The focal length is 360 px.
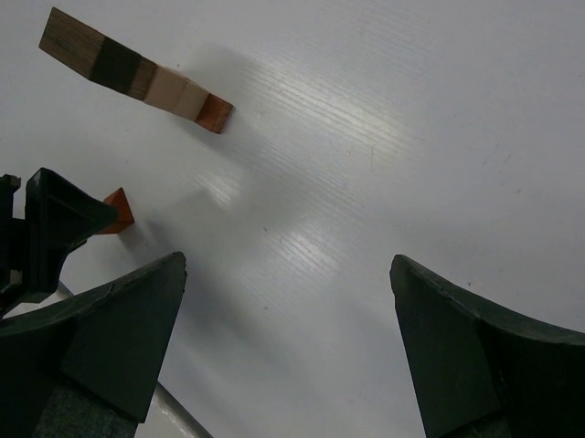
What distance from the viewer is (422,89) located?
260 millimetres

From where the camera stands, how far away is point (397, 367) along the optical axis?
267 millimetres

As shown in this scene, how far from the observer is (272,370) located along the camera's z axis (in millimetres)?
308

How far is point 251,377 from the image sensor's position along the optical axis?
0.316 m

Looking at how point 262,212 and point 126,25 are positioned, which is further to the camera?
point 126,25

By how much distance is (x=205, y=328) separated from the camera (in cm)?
33.5

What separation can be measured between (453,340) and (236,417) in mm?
295

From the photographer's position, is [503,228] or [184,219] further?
[184,219]

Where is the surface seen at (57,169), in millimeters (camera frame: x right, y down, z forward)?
(-285, -56, 417)

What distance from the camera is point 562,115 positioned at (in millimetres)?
227

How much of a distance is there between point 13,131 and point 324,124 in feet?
1.364

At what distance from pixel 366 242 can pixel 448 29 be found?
16.4 centimetres

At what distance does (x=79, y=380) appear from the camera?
0.080 metres

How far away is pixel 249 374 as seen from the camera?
0.316 meters

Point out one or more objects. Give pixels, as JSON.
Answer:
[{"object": "small orange wedge", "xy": [124, 213]}]

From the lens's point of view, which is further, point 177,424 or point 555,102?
point 177,424

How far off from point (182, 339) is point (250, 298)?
9.0 cm

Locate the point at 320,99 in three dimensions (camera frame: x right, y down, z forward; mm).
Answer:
(17, -96, 291)
